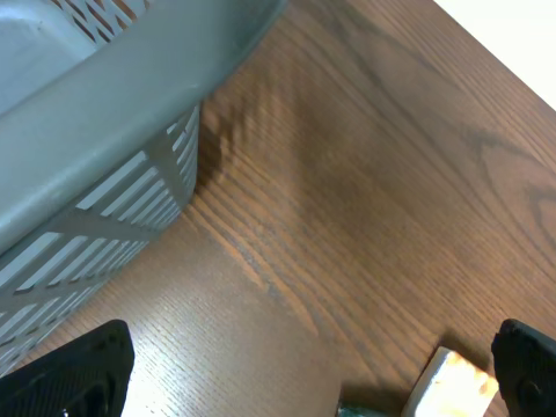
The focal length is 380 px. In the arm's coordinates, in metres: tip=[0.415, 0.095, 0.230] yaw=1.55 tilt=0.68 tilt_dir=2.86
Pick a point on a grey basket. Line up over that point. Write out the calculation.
Grey basket: at (66, 161)
Spot straight below the gripper: (251, 301)
Gap right in the image ≈ -0.055 m
Gap up in the image ≈ 0.039 m
Image right, in the arm's axes = (cos(yaw), sin(yaw)) = (cos(1.55), sin(1.55)) = (0.021, 1.000)
Image up, in the arm's axes = (-sin(yaw), cos(yaw)) = (-1.000, 0.021)
Move = gap right * image right + gap up * image up = -0.055 * (0.021, 1.000) + 0.039 * (-1.000, 0.021) = (-0.040, -0.054) m
Target = tip + move = (0.415, 0.095) + (-0.040, -0.054) = (0.375, 0.041) m
Length of the move = sqrt((-0.040)^2 + (-0.054)^2) = 0.067 m
Lined up to begin with (within 0.02 m)? 0.067 >= 0.02, so no
